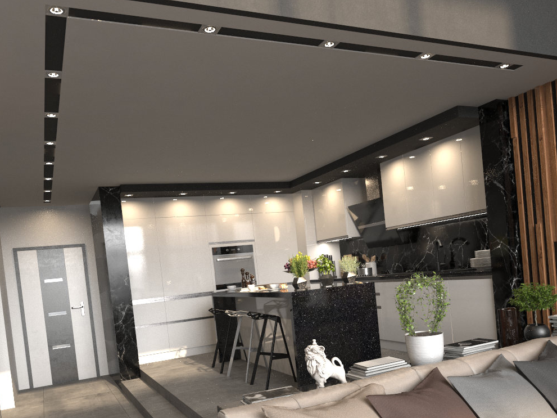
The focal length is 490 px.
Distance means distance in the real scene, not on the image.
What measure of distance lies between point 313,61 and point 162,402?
3.54 meters

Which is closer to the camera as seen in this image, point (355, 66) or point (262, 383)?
point (355, 66)

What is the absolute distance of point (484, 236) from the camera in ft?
17.5

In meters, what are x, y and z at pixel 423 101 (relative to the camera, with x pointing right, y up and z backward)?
(1.22, 0.89, -4.36)

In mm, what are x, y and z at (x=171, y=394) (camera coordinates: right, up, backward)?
(-1075, -1830, -4687)

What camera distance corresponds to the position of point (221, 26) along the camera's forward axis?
275cm

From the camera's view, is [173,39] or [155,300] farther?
[155,300]

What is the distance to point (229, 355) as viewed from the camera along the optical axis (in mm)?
6166

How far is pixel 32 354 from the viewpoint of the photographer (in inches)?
273

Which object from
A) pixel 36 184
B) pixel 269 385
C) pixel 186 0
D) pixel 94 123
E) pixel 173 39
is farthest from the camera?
pixel 36 184

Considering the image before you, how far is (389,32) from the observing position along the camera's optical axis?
302cm

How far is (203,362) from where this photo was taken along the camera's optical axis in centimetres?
624

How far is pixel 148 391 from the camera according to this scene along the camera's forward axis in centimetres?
536

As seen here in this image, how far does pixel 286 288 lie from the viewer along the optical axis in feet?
16.6

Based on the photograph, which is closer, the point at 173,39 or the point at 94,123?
the point at 173,39

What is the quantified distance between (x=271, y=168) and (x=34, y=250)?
3743 millimetres

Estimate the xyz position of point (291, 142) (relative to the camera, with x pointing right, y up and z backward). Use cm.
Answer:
(13, 67, -523)

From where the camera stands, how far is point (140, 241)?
22.5ft

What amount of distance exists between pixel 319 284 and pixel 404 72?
2490 millimetres

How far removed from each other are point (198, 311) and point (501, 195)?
14.4ft

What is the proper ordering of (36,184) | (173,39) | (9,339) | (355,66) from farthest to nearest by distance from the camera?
(9,339) > (36,184) > (355,66) > (173,39)

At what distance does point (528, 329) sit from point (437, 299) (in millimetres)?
853

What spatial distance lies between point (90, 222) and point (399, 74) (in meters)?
5.56
